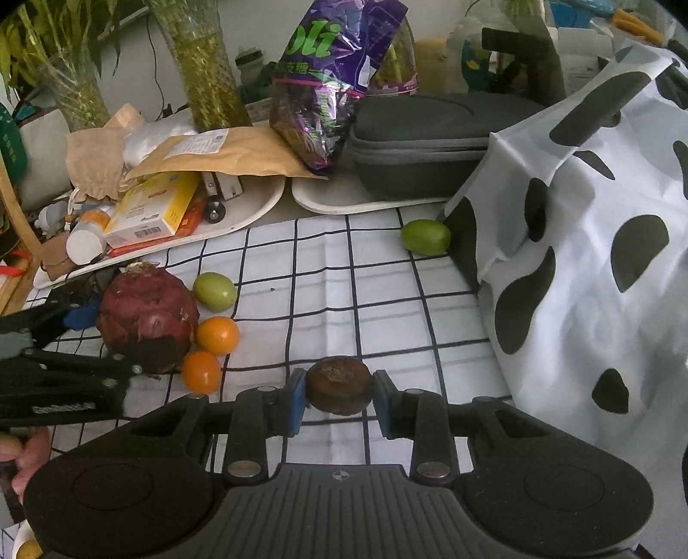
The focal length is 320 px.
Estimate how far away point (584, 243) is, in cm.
13.5
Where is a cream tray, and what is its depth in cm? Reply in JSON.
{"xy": [262, 207], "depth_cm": 29.7}
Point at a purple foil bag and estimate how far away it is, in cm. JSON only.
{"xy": [331, 82], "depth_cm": 25.8}
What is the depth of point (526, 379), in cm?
14.8
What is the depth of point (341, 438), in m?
0.17
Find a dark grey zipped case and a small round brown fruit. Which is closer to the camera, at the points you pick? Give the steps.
Dark grey zipped case: at (430, 146), depth: about 21.8 cm
Small round brown fruit: at (340, 389), depth: about 13.1 cm
Depths: 13.1 < 21.8
Answer: small round brown fruit
